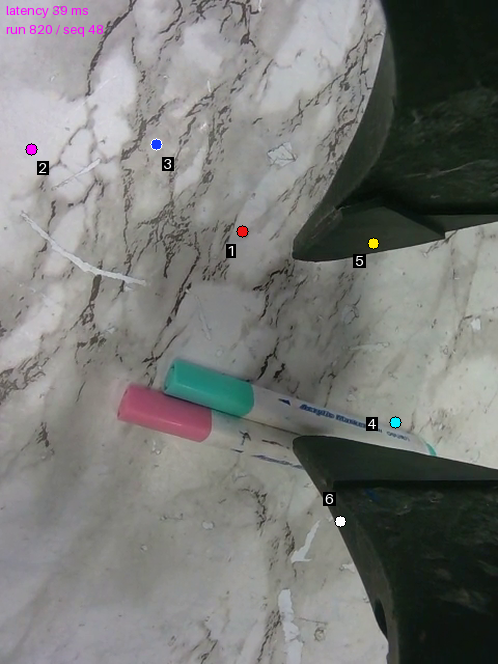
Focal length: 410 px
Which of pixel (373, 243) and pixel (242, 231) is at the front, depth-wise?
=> Pixel (373, 243).
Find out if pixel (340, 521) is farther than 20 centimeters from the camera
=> no
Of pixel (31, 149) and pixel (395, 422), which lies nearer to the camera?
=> Looks like pixel (31, 149).
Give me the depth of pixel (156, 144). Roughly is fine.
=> I'd say 14 centimeters.
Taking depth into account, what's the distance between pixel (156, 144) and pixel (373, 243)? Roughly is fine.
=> 8 centimeters
